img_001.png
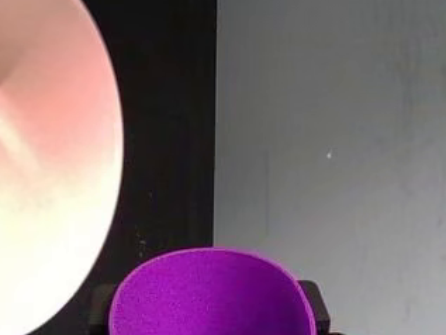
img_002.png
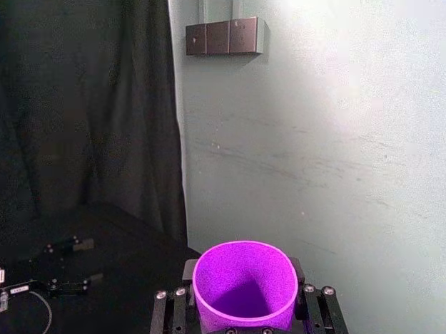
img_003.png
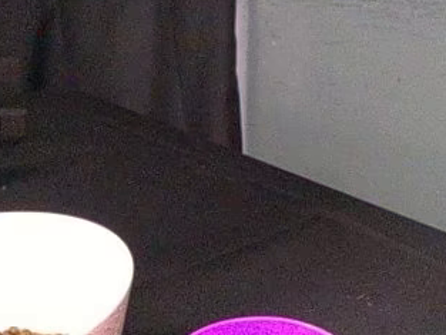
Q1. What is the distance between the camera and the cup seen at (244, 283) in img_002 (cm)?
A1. Approx. 16.2 centimetres

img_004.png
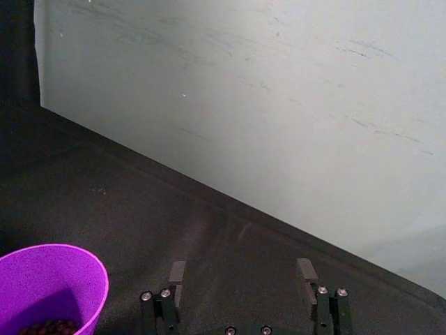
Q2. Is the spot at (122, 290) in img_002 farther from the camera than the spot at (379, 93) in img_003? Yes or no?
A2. No

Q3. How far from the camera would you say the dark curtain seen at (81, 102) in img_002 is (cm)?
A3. Approx. 83.2 centimetres

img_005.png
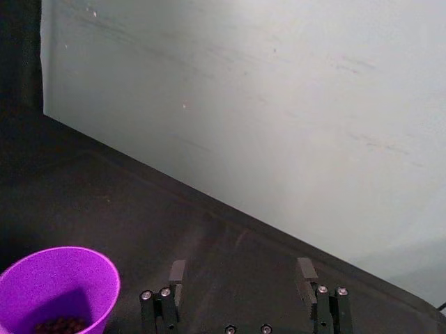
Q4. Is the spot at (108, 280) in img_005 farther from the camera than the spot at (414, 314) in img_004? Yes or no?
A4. No

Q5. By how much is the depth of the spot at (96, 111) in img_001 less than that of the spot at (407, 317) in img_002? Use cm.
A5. 44.6 centimetres

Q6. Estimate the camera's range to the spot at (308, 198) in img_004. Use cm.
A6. Approx. 70.2 centimetres

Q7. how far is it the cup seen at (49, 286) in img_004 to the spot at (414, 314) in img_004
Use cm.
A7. Approx. 39.8 centimetres

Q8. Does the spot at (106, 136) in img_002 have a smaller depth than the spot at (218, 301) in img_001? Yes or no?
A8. No

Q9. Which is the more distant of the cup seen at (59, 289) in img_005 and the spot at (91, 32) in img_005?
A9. The spot at (91, 32) in img_005

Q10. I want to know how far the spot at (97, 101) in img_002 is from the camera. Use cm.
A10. Approx. 86.1 centimetres

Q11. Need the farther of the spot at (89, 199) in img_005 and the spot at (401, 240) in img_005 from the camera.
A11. The spot at (401, 240) in img_005

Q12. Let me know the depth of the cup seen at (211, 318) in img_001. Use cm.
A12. Approx. 17.1 centimetres

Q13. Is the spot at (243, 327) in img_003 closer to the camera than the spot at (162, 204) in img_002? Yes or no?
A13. Yes

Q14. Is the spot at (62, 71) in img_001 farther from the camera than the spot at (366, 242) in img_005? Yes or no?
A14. No

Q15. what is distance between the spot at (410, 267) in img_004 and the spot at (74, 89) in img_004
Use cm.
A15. Approx. 104.4 centimetres

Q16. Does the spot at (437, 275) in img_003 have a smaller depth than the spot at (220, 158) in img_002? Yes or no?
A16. Yes

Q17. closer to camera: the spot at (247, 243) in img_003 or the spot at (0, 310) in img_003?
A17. The spot at (0, 310) in img_003

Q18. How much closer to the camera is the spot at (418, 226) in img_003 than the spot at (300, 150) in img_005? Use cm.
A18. 23.3 centimetres

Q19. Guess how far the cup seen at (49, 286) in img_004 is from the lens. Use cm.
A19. Approx. 17.1 centimetres

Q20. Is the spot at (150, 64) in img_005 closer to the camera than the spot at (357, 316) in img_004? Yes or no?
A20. No

